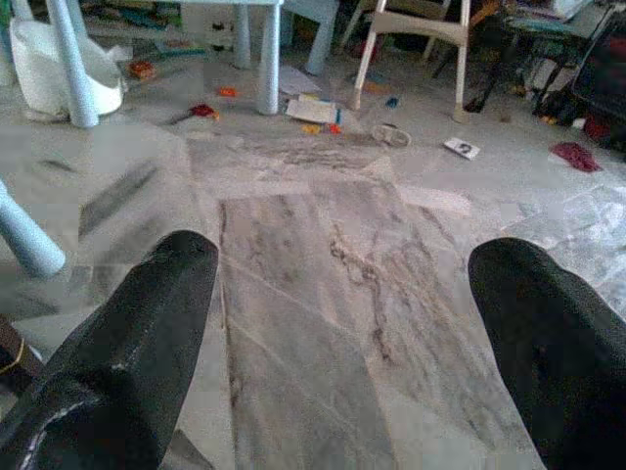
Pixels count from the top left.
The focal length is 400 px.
the surface at (158, 204) z distance from camera	1121 millimetres
the surface at (448, 435) z distance from camera	833 millimetres
the surface at (317, 199) z distance from camera	1261 millimetres
